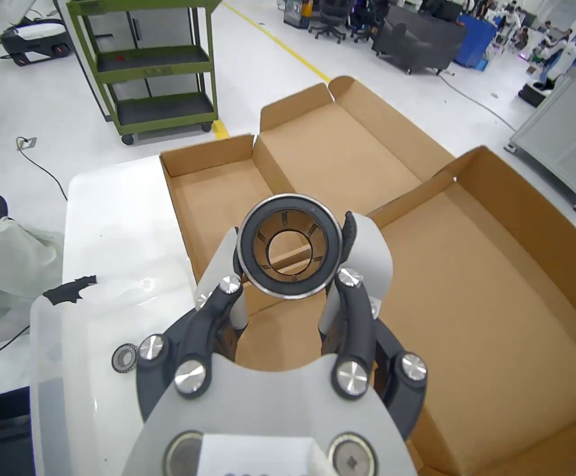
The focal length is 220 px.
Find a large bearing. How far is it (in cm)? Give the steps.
Position in the image: (286, 286)
Endpoints: (236, 246), (341, 246)
Apparent size = 341 − 236 = 105 px
Actual size ≈ 5.2 cm
Depth = focal length × actual size / apparent size = 220 × 5.2 / 105 = 10.9 cm
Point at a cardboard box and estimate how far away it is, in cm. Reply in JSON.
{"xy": [480, 296], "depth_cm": 24.0}
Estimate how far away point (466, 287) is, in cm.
24.9
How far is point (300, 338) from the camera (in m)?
0.331
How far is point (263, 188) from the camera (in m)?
0.492
